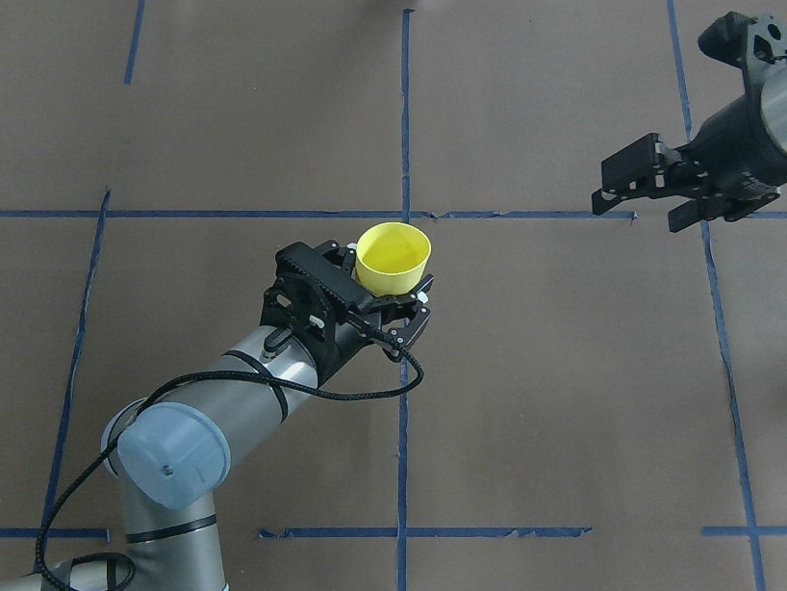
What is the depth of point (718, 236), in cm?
88.8
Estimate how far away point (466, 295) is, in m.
0.86
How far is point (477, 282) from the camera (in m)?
0.86
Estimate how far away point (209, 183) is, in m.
0.91
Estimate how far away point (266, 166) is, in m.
0.93
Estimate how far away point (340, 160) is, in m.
0.93
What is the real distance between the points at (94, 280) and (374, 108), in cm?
44.0
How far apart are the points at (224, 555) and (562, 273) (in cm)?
52.3
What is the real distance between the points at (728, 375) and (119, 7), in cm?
100.7
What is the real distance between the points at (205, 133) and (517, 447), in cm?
59.6
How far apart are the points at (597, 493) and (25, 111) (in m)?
0.92
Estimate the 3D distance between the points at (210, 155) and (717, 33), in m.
0.66
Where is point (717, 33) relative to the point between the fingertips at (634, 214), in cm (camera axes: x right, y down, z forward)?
2.4, -12.5, -12.4
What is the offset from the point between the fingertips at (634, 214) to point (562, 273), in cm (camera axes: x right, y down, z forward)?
-2.2, 5.0, 22.4
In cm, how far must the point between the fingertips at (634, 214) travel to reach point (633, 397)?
27.1
